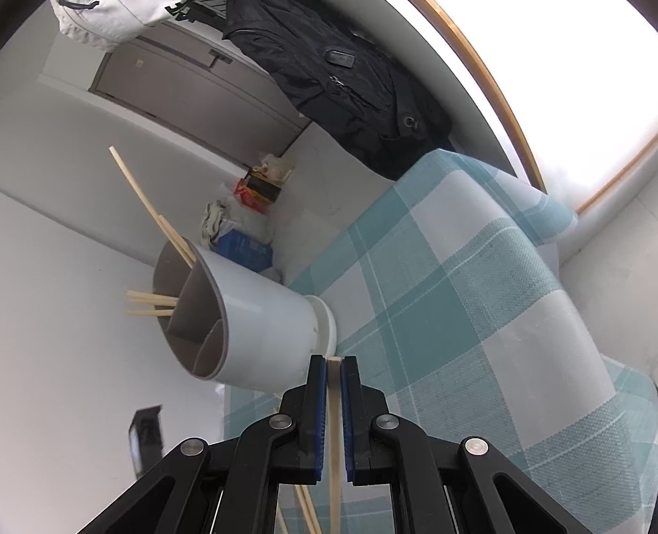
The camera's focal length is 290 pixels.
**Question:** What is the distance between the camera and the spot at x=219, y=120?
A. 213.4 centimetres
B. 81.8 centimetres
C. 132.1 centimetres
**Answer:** A. 213.4 centimetres

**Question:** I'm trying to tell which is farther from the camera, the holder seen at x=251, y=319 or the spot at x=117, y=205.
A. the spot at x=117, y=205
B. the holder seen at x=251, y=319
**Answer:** A. the spot at x=117, y=205

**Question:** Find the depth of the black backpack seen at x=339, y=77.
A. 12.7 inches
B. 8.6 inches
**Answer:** A. 12.7 inches

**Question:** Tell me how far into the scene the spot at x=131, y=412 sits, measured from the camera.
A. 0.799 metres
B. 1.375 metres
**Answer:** A. 0.799 metres

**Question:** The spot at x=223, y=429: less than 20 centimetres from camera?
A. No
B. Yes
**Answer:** A. No

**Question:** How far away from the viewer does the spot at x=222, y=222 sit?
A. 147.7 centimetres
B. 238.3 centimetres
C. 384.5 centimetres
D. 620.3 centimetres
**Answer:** A. 147.7 centimetres

